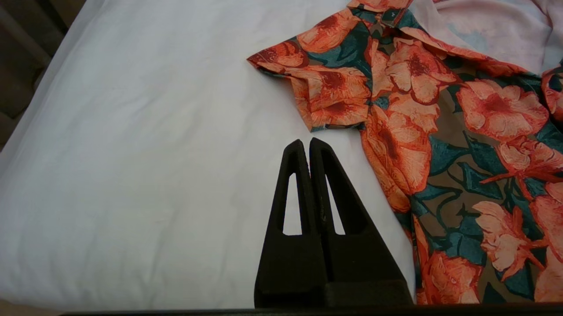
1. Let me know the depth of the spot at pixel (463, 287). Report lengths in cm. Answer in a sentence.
The spot at pixel (463, 287) lies at roughly 25.8 centimeters from the camera.
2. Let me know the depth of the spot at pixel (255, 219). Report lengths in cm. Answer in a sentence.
The spot at pixel (255, 219) lies at roughly 28.3 centimeters from the camera.
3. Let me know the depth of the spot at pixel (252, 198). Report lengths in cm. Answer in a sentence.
The spot at pixel (252, 198) lies at roughly 29.1 centimeters from the camera.
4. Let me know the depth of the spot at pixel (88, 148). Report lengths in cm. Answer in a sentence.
The spot at pixel (88, 148) lies at roughly 30.7 centimeters from the camera.
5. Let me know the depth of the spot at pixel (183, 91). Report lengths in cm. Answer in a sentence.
The spot at pixel (183, 91) lies at roughly 34.6 centimeters from the camera.
